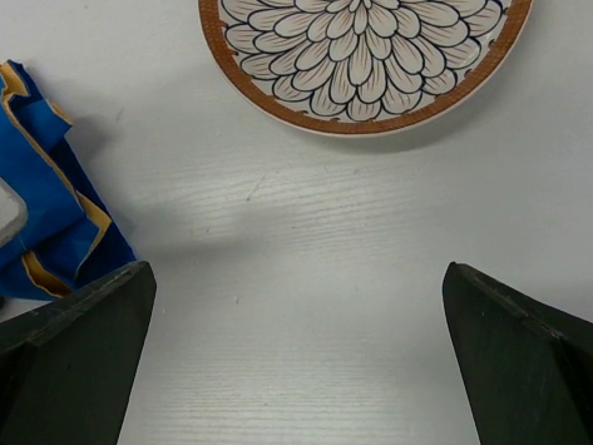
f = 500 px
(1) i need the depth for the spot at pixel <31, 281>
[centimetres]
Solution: 31.2 cm
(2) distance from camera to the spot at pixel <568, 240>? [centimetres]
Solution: 28.7 cm
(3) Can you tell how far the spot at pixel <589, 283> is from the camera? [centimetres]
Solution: 28.3 cm
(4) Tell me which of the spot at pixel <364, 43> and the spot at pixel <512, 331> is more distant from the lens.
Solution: the spot at pixel <364, 43>
